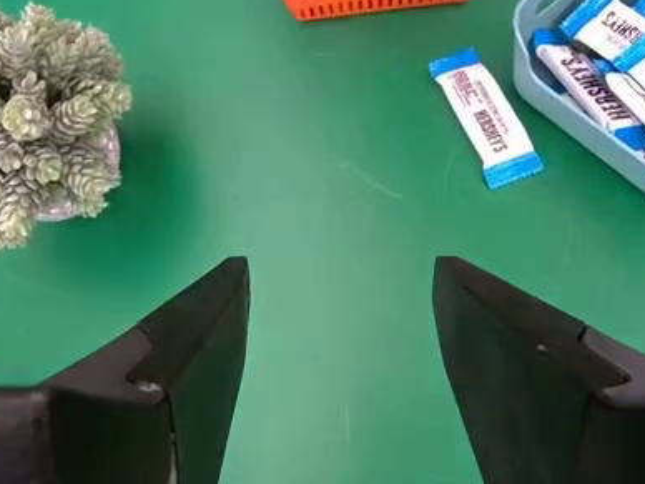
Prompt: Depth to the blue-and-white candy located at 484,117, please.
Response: Approximately 33.4 centimetres.

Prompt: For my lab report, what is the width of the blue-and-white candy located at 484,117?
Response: About 3.3 centimetres across.

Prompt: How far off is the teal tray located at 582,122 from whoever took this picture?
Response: Somewhere near 29.9 centimetres.

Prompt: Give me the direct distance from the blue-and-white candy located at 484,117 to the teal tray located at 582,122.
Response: They're about 5.5 centimetres apart.

